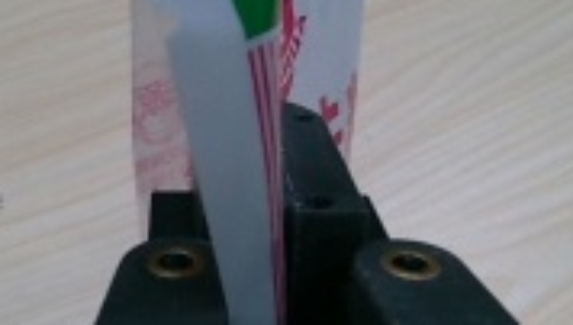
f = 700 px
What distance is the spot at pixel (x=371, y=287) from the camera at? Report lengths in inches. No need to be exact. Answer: It's roughly 3 inches from the lens.
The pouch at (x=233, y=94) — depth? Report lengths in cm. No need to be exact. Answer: 7 centimetres from the camera.
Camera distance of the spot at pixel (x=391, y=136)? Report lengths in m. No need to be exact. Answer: 0.36 metres.
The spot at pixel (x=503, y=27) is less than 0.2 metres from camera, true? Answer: Nope
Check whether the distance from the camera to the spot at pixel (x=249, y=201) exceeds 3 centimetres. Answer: Yep
